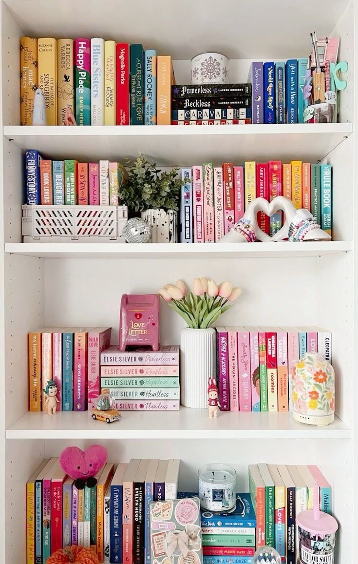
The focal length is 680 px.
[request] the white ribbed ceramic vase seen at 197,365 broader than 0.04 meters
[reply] Yes.
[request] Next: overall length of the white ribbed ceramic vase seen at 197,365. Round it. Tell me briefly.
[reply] Roughly 0.2 meters at its longest.
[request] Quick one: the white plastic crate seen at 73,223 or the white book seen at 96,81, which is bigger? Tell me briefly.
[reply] Probably the white plastic crate.
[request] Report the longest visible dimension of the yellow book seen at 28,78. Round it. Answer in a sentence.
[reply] I'd say 0.2 meters.
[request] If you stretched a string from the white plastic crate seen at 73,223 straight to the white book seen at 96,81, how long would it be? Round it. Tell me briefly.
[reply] Close to 0.3 meters.
